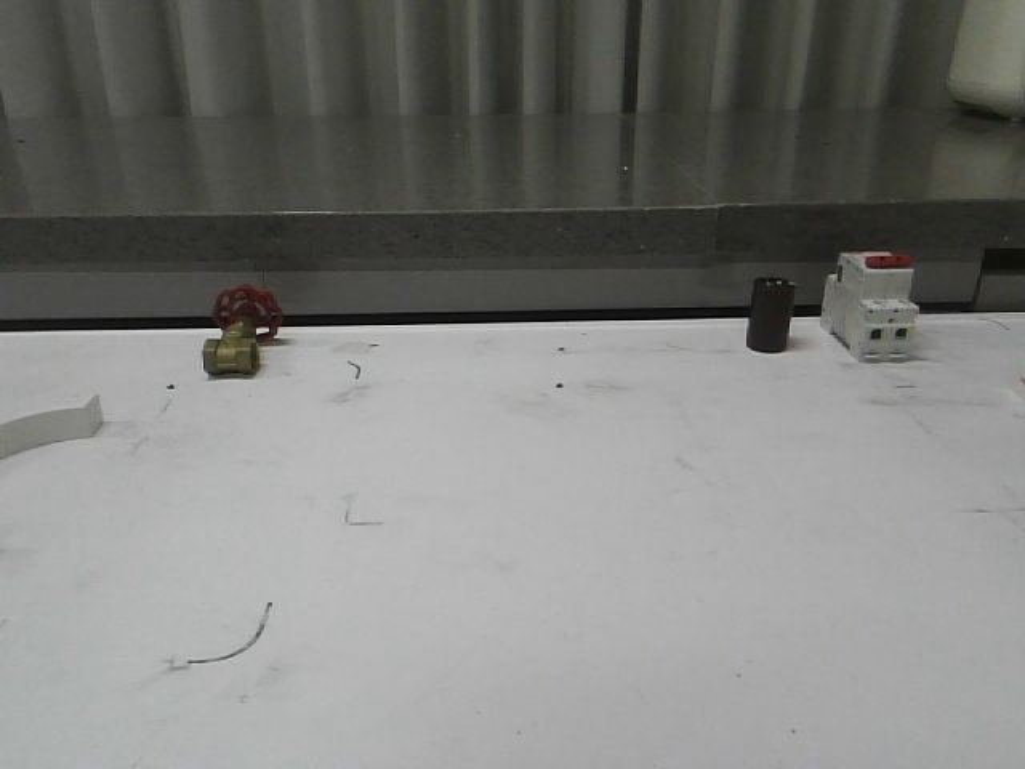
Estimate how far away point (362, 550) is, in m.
0.384
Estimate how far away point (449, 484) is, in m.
0.438
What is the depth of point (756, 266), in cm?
65.2
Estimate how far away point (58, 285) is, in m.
0.652
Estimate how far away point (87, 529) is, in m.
0.400
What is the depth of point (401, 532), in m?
0.398
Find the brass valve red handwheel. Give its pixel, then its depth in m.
(249, 318), 0.603 m
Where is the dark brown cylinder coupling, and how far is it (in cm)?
(769, 318), 57.8 cm
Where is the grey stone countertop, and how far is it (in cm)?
(79, 191), 127.9 cm
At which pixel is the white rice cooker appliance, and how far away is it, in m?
(987, 68), 1.016 m
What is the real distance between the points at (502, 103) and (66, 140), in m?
0.692
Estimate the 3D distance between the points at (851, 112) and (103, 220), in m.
1.118
